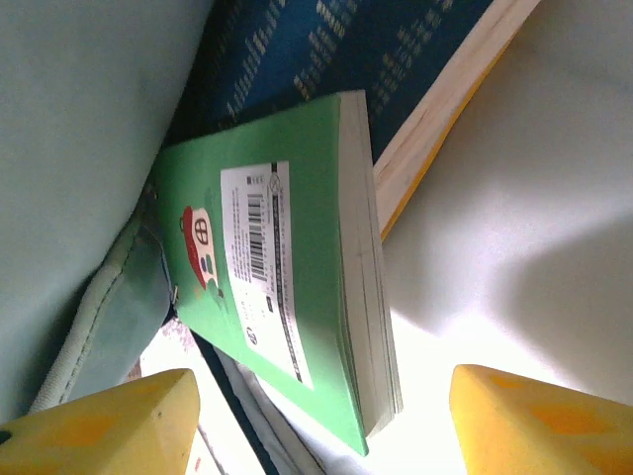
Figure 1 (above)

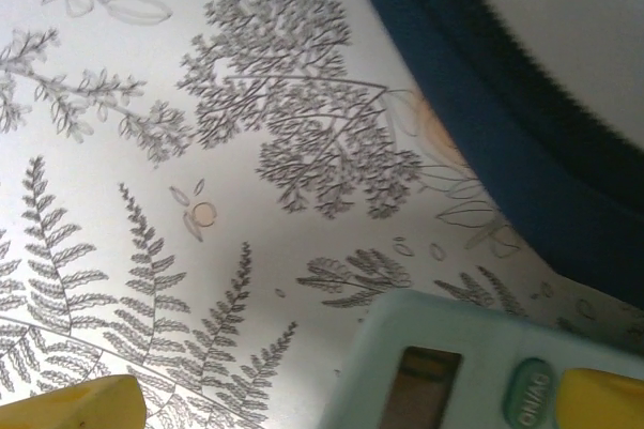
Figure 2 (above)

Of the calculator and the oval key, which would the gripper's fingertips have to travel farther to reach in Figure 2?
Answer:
oval key
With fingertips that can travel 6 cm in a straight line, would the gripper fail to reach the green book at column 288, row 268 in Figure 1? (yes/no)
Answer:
No
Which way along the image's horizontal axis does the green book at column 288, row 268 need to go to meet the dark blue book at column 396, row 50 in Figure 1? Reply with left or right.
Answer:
right
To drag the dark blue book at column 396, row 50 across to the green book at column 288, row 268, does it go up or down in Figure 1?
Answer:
down
